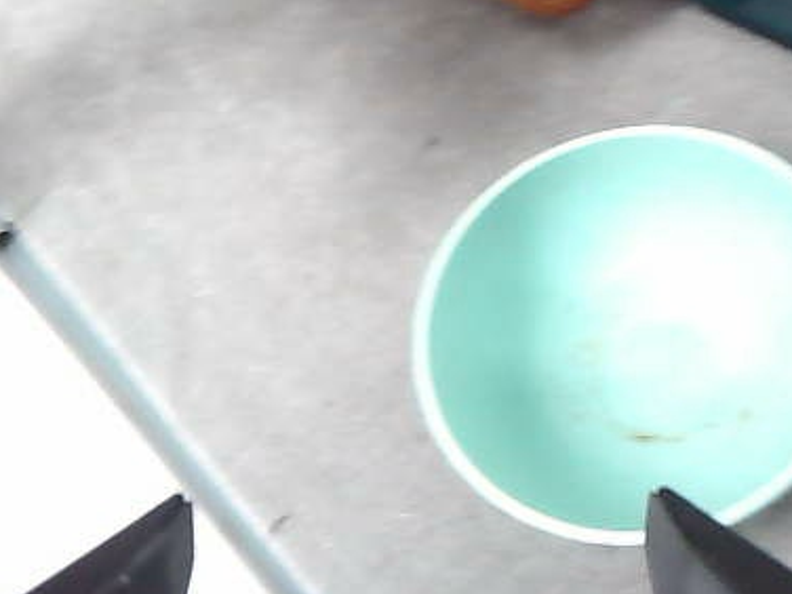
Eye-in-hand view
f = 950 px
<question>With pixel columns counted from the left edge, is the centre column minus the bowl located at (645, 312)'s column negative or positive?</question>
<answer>negative</answer>
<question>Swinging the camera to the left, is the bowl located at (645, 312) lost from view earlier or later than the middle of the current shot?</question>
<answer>earlier</answer>
